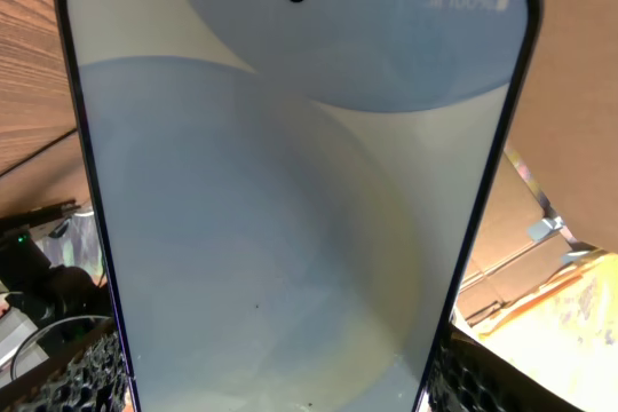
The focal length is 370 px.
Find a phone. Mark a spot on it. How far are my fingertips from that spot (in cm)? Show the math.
Where the fingertips would meet: at (281, 338), depth ≈ 9.5 cm
Phone: at (295, 120), depth ≈ 6.5 cm
Forward = object depth − fingertip depth = 6.5 − 9.5 = -3.0 cm
Right of the fingertips ≈ 0.3 cm
Down from the fingertips ≈ -4.9 cm
Total distance = √(forward² + right² + down²) = √((-3.0)² + 0.3² + (-4.9)²) = 5.8 cm
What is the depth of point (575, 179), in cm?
68.9
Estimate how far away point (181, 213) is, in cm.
7.2
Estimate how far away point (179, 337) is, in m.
0.08
